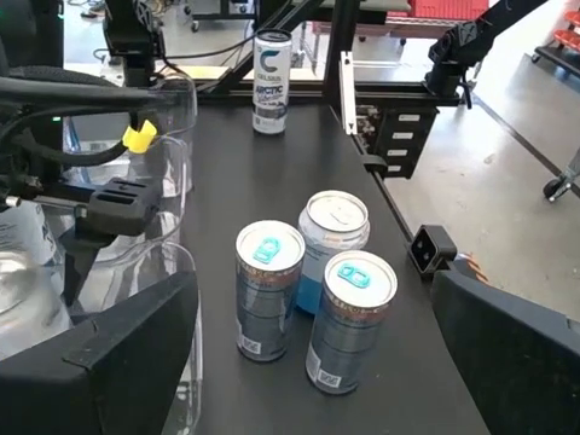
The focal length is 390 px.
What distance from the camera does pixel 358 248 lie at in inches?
13.49

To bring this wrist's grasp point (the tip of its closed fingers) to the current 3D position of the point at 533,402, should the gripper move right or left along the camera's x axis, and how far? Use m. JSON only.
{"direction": "right", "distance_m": 0.035}

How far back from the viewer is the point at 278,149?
640 mm

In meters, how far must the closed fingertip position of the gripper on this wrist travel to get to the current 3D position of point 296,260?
0.179

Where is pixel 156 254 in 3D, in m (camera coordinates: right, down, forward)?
(-0.122, 0.034, 0.355)

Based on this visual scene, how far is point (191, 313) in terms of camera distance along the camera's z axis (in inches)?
3.96

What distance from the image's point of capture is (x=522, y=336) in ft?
0.239

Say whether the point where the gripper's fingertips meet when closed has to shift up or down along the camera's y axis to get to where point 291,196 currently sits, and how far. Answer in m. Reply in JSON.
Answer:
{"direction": "up", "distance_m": 0.050}

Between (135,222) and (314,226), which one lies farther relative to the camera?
(314,226)

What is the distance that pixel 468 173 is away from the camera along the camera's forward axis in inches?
87.20

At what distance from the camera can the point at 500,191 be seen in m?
2.103

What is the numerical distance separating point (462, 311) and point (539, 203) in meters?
2.325

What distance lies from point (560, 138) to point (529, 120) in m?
0.268

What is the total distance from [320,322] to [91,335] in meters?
0.245

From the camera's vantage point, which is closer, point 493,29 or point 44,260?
point 44,260

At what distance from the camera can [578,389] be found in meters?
0.061

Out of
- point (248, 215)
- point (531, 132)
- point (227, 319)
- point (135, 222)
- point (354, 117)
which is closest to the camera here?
point (135, 222)

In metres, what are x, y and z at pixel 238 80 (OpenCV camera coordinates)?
(-0.096, -0.254, 0.726)

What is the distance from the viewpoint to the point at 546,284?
1609 millimetres

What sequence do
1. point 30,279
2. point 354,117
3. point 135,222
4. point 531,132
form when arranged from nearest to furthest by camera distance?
1. point 135,222
2. point 30,279
3. point 354,117
4. point 531,132

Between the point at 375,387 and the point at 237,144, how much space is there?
425 millimetres

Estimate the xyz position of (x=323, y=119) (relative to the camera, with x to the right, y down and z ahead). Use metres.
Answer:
(0.061, -0.183, 0.732)

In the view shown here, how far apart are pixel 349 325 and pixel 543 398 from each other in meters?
0.211

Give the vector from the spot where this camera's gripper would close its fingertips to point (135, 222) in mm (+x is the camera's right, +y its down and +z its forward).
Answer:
(-102, -17, 126)

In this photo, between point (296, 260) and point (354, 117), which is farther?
point (354, 117)

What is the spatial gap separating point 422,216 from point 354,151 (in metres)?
1.335

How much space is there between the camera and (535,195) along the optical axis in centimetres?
209.9
